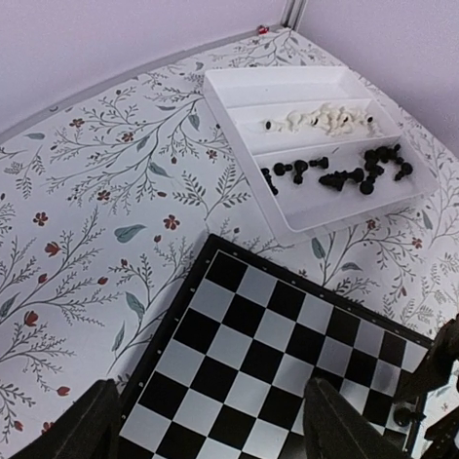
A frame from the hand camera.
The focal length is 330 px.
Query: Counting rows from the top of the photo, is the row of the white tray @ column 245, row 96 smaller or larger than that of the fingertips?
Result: The row number is smaller for the white tray @ column 245, row 96.
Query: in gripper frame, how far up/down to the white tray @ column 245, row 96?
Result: Move the gripper 6.5 cm up.
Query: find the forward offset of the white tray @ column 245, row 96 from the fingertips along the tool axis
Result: 43.5 cm.
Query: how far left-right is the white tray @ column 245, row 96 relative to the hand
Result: Looks like 4.8 cm to the right.
